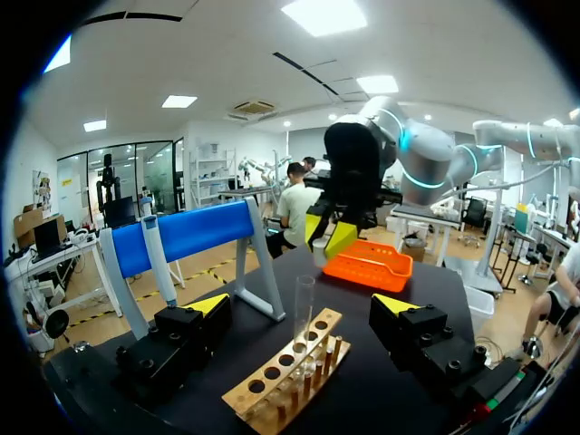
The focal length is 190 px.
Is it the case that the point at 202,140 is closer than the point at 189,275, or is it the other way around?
the point at 189,275

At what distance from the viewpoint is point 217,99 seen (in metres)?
2.866

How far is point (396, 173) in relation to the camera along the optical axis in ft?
14.506

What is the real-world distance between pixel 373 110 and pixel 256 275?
0.556 metres

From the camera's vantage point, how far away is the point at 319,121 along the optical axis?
478.1 centimetres

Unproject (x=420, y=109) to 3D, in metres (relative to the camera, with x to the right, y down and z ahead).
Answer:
(2.413, -2.323, 2.700)

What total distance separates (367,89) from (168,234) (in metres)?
3.488

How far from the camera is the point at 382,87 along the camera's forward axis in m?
2.300

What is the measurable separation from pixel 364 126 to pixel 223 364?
0.436 metres

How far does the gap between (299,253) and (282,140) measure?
638.4 cm

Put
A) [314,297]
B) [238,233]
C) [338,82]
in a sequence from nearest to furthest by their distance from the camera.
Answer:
[238,233] → [314,297] → [338,82]

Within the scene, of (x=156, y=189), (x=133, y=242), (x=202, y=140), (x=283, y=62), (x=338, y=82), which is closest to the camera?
(x=133, y=242)

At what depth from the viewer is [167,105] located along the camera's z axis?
2.491 metres

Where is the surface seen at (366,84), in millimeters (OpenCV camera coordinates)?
(1079, -2261, 2308)

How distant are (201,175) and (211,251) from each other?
2.580 meters

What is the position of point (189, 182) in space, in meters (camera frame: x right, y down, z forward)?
(-2.773, -1.125, 4.258)

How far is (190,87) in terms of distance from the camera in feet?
6.946

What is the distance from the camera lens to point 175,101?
8.081 ft

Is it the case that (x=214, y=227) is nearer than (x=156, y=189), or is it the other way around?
(x=214, y=227)

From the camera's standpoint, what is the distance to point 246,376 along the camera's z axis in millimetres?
255

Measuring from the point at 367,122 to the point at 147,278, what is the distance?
255.9cm

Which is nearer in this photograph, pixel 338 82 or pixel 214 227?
pixel 214 227

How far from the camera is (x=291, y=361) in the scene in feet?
0.974
